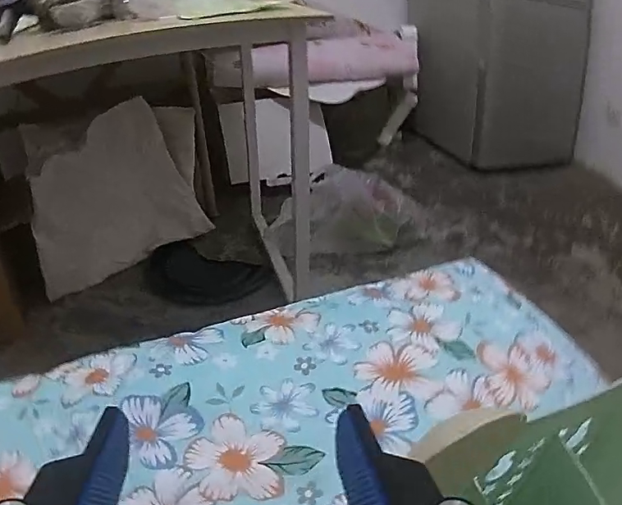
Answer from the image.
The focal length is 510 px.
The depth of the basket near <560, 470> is 222 mm.
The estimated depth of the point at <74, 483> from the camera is 78 mm.
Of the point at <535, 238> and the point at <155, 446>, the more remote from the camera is the point at <535, 238>.
